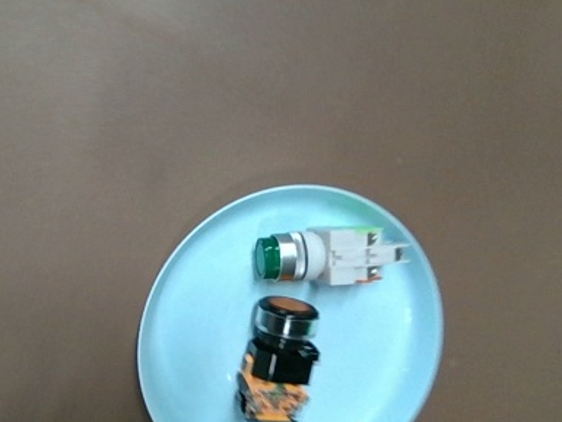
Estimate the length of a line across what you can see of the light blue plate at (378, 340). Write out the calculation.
Actual size: about 18.2 cm
Opposite edges: (139, 340), (441, 340)
Size in the image = 441 - 139 = 302 px
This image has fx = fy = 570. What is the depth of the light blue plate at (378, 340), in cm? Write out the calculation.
Depth = focal length * actual size / size in the image = 570 * 18.2 / 302 = 34.4 cm
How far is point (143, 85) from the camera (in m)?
0.301
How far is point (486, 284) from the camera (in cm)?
36.7
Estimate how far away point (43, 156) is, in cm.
29.4
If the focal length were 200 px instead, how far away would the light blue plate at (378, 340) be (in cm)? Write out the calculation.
Depth = focal length * actual size / size in the image = 200 * 18.2 / 302 = 12.1 cm
